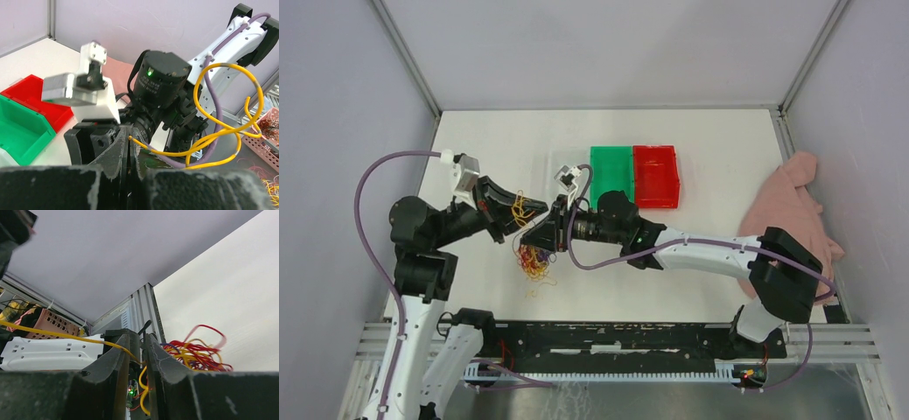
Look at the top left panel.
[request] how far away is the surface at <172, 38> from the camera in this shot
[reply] 81.0 cm
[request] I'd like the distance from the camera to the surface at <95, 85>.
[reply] 17.4 cm
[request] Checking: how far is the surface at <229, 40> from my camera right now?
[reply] 34.9 cm
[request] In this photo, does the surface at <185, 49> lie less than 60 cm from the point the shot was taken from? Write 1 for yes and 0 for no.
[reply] 0
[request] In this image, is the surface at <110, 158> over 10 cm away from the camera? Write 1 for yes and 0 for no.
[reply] 0
